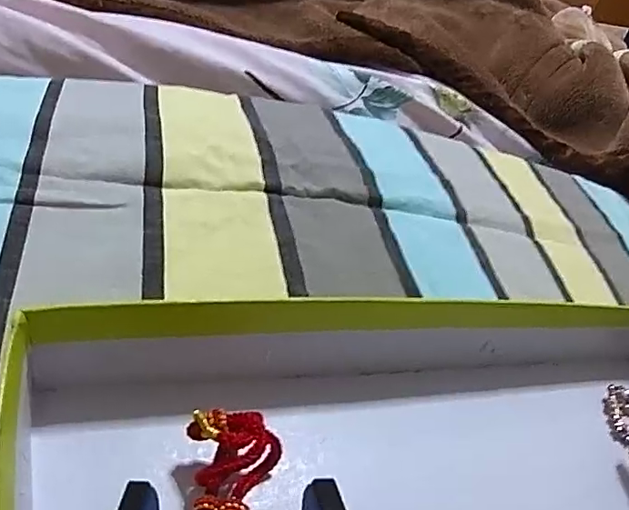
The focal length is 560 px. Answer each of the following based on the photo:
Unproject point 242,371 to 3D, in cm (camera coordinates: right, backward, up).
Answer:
(-2.1, -15.9, -3.4)

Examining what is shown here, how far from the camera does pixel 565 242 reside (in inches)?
12.38

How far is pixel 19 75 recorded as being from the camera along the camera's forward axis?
0.389 meters

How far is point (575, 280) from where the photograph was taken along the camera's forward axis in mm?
289

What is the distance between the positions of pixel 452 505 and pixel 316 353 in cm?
6.4

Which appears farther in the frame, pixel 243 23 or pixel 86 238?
pixel 243 23

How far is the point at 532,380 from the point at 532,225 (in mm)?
128

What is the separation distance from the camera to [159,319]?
0.460 feet

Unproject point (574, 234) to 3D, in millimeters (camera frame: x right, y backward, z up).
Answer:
(165, -328, 19)

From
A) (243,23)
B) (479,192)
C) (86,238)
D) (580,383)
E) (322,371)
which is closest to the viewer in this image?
(322,371)

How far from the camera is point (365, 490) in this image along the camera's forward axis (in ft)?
0.493

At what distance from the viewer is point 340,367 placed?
173mm

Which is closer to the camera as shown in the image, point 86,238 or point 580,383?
point 86,238

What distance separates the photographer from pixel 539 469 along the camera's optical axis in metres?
0.178

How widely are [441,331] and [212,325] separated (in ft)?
0.254

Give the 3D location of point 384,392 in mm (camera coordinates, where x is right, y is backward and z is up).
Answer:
(24, -179, -44)

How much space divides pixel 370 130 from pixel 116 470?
246 mm

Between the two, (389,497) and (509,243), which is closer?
(389,497)

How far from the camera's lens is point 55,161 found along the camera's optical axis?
8.53 inches

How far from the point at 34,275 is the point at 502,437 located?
172 millimetres

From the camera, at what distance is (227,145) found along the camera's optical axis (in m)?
0.253

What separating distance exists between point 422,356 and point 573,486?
7.7 centimetres

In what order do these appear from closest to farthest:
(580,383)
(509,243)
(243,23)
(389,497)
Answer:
1. (389,497)
2. (580,383)
3. (509,243)
4. (243,23)
